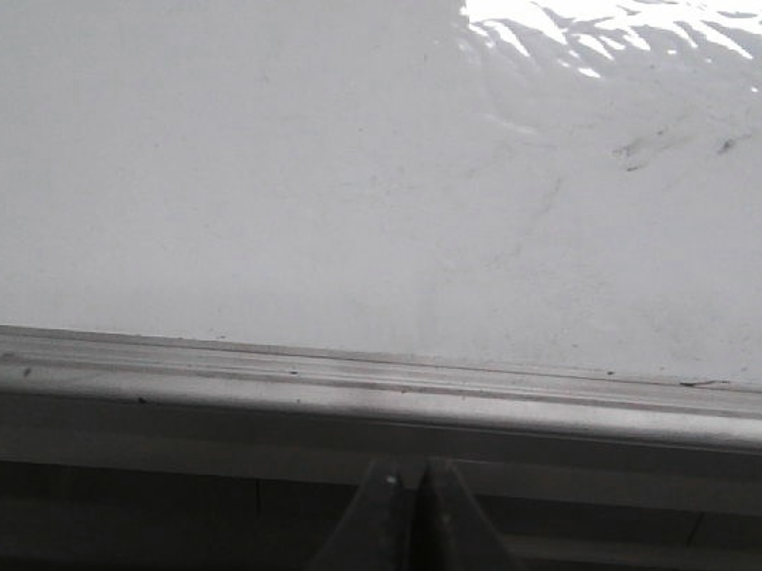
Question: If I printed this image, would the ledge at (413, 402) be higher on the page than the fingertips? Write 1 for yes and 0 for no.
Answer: 1.

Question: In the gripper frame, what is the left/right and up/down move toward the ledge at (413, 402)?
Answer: Right 1 mm, then down 21 mm.

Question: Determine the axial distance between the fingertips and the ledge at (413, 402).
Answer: ~77 mm.

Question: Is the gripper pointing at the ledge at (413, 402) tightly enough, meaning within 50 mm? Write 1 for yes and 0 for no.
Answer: 1

